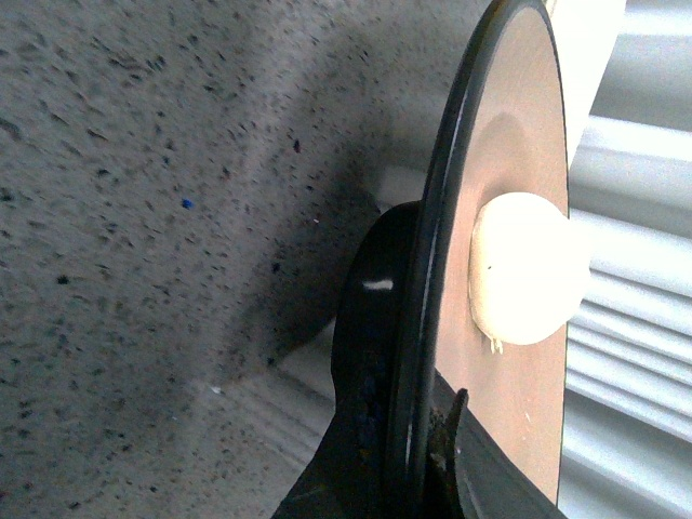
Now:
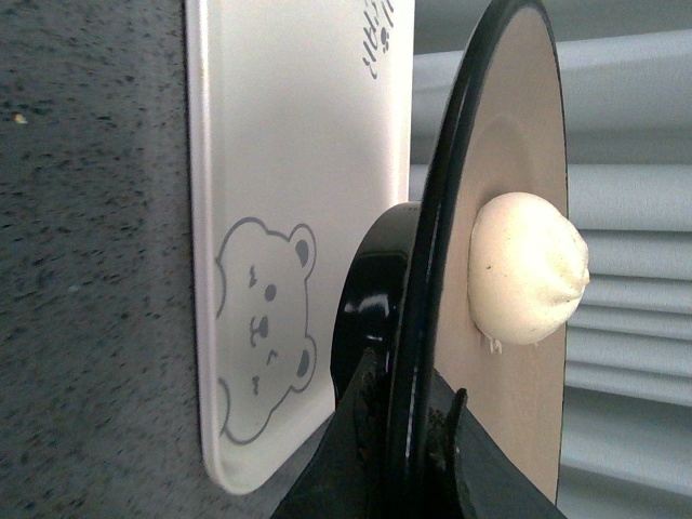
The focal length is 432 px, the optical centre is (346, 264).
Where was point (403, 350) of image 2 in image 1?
on the gripper
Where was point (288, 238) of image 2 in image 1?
hidden
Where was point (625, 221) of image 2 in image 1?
out of view
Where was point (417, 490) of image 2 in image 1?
on the gripper
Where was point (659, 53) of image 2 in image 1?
out of view
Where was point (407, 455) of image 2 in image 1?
on the gripper
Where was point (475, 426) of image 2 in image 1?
on the gripper
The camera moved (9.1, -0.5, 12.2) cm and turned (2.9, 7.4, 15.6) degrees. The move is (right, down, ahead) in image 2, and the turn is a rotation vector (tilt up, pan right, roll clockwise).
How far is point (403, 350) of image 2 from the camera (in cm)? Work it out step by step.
In image 1: it moves with the camera, so can't triangulate
Estimated depth ≈ 6.7 cm
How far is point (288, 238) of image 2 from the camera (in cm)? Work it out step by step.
In image 1: hidden, so can't triangulate
Estimated depth ≈ 22.8 cm
